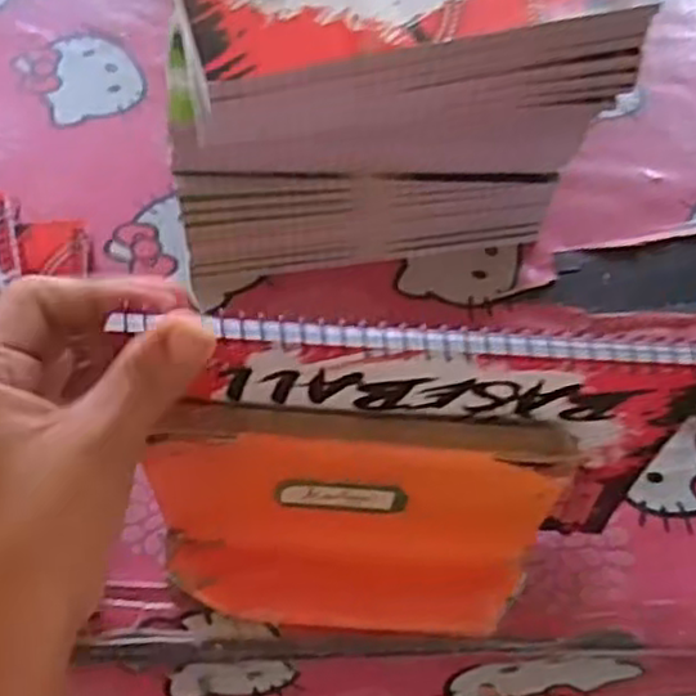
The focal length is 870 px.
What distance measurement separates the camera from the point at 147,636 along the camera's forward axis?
0.372m

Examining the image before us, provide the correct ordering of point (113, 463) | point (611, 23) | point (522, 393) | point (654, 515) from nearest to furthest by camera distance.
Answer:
point (113, 463)
point (522, 393)
point (611, 23)
point (654, 515)

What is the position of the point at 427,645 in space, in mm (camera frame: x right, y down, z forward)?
(34, 128, 380)

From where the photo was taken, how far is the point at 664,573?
1.305 ft

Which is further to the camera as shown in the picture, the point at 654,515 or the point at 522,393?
the point at 654,515

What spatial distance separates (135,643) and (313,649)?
0.076m

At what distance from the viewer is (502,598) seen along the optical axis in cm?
37.3

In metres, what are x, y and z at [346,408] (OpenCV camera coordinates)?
(-0.001, 0.021, 0.309)

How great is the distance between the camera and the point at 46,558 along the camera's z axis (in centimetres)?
24.5

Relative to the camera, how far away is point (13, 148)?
1.682ft

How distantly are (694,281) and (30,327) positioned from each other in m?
0.368

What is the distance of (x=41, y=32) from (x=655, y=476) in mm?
466

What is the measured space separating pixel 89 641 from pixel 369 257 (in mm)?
240

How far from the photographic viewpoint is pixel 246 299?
0.466m

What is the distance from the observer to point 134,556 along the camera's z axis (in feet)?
1.280

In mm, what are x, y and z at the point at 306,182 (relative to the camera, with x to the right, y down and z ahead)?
(-21, -84, 439)

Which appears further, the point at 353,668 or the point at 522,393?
the point at 353,668

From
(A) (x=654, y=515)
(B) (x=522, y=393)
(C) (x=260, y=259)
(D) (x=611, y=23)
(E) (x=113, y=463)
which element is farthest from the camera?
(C) (x=260, y=259)

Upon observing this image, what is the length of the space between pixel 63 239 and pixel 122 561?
0.181m

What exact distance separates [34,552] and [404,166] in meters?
0.271

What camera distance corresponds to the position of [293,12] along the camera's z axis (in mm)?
360

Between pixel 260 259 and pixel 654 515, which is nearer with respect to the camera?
pixel 654 515

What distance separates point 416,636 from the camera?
376mm
